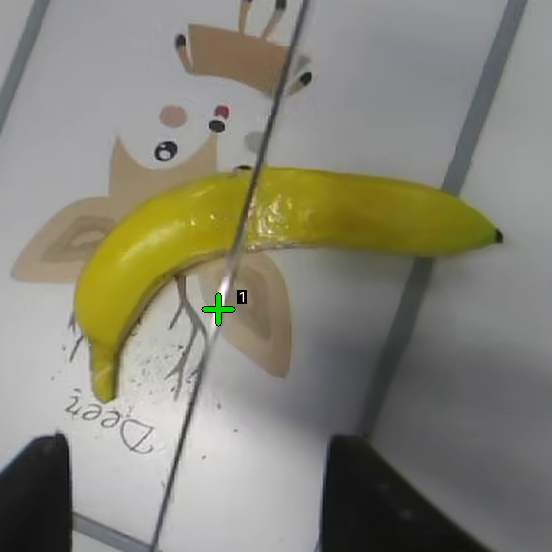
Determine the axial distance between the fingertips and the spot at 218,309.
I'd say 20.3 cm.
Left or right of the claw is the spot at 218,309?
Right, that's it.
